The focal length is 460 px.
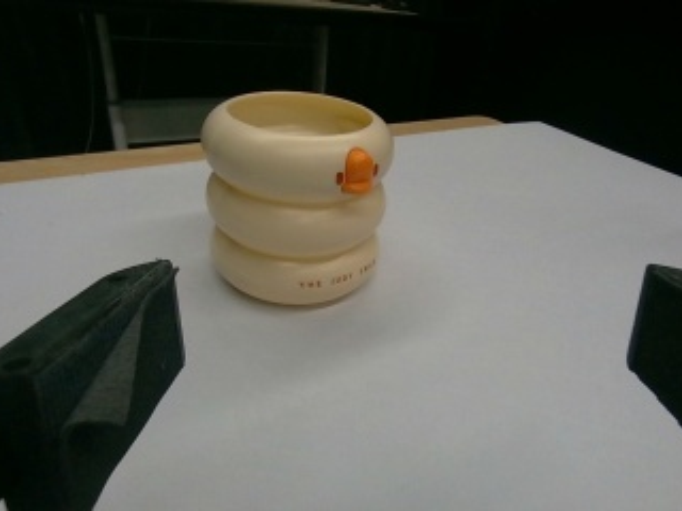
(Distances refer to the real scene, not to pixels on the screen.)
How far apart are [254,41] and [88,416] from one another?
1.802m

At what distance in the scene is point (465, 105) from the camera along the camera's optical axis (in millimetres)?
1570

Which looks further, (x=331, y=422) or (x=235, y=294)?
(x=235, y=294)

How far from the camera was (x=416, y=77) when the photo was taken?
1.587 meters

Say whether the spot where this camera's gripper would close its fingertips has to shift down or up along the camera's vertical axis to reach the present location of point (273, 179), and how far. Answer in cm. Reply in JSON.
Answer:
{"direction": "up", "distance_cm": 4.2}

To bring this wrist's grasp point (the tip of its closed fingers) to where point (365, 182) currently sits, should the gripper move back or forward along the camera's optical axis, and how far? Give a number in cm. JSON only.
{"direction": "forward", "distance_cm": 11.2}

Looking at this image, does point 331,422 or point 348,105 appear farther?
point 348,105

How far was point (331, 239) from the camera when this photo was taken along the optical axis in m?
0.238

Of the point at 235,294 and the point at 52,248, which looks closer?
the point at 235,294

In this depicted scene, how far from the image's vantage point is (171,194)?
368 millimetres

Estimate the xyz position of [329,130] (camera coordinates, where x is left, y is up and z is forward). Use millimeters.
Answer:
(7, 77, 286)

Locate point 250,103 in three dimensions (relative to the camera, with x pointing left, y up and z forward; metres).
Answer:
(0.052, 0.088, 0.268)

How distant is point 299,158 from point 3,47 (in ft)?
4.990

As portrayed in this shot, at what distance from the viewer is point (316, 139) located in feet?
0.714

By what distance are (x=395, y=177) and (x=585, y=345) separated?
0.777ft

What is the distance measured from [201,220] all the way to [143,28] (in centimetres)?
144.1

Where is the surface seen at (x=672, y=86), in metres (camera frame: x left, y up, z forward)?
(-0.755, 0.386, 1.013)

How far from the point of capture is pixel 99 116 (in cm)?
153.1

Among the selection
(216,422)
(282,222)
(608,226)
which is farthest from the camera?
(608,226)

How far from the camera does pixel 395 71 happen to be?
1729mm

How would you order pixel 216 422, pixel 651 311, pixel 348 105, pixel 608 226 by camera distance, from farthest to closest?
pixel 608 226, pixel 348 105, pixel 216 422, pixel 651 311

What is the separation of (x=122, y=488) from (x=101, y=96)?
1621 mm

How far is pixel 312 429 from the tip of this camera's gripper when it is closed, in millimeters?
111

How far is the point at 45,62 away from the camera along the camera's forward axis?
1.429m

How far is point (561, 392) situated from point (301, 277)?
5.68 inches

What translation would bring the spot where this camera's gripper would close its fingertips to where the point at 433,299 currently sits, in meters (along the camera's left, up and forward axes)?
(-0.042, -0.020, 0.169)

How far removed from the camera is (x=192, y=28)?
1544mm
